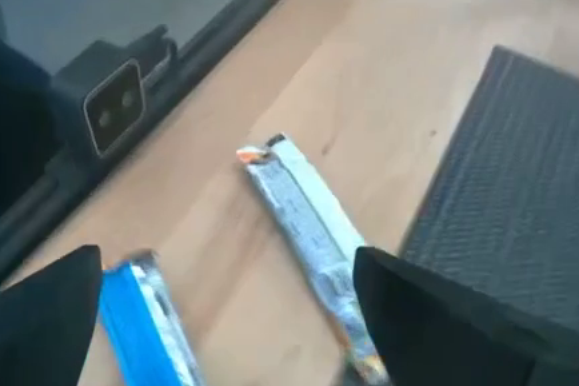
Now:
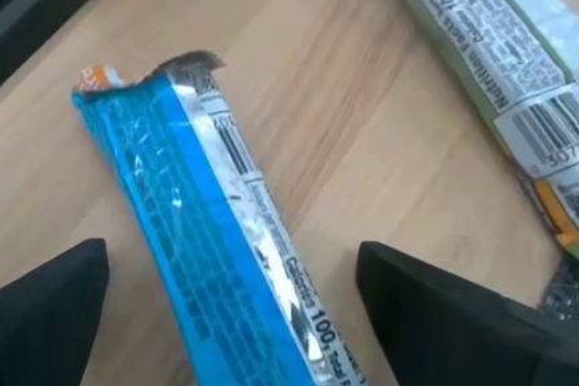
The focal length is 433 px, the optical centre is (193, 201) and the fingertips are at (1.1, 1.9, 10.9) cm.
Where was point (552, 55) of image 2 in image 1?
[334, 245]
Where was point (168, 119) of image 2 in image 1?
[128, 286]
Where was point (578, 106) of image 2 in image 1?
[345, 274]
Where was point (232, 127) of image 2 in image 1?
[162, 290]
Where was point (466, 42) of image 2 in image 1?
[292, 236]
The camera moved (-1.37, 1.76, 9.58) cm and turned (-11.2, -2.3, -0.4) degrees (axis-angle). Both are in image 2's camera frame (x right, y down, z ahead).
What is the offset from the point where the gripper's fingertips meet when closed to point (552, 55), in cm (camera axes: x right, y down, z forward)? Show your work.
Same point in image 1: (334, 245)
Lens distortion: small
With the camera's turn undone = (334, 245) rotated by (11.2, 2.3, 0.4) degrees = (353, 161)
Shift in x = 353 - 552 = -199 px
Pixels from centre = 353 - 193 = 160 px
Depth = (focal length * move right - pixels from centre * move ahead) / shift = (433 * (-1.37) - 160 * 9.58) / (-199) = (-593.21 - 1532.8) / (-199) = -2126.01 / (-199) = 10.7 cm
Right of the camera: about 9.0 cm
Down from the camera: about -3.7 cm
Offset = (right, down, depth) - fingertips = (9.0, -3.7, 10.7) - (1.1, 1.9, 10.9) = (7.9, -5.6, -0.2) cm
Would the fingertips close on that exact spot? no
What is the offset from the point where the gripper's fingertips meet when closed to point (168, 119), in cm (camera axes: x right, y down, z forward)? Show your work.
Same point in image 1: (128, 286)
Lens distortion: small
With the camera's turn undone = (128, 286) rotated by (11.2, 2.3, 0.4) degrees = (146, 200)
Shift in y = 200 - 119 = 81 px
Pixels from centre = 200 - 201 = -1 px
Depth = (focal length * move down - pixels from centre * move ahead) / shift = (433 * 1.76 - (-1) * 9.58) / 81 = (762.08 - (-9.58)) / 81 = 771.66 / 81 = 9.5 cm
Right of the camera = (x - centre x) * depth / focal length = (168 - 193) * 9.5 / 433 = -0.5 cm
Down from the camera = (y - centre y) * depth / focal length = (119 - 201) * 9.5 / 433 = -1.8 cm
Offset = (right, down, depth) - fingertips = (-0.5, -1.8, 9.5) - (1.1, 1.9, 10.9) = (-1.6, -3.7, -1.4) cm
Would the fingertips close on that exact spot? no
